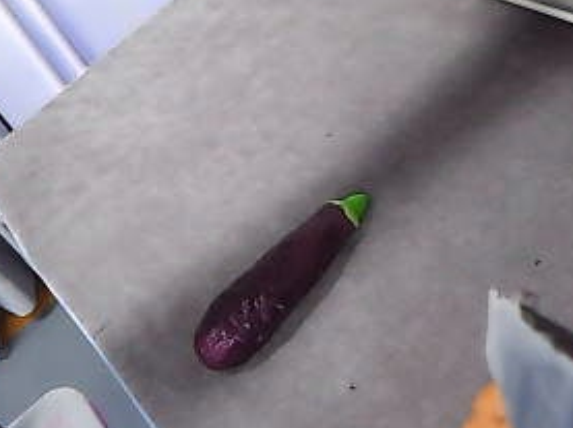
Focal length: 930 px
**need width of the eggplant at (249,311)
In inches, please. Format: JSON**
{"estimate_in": 1.5}

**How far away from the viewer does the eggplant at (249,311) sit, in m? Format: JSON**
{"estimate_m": 0.627}

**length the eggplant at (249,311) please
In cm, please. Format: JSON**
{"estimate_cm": 17.0}

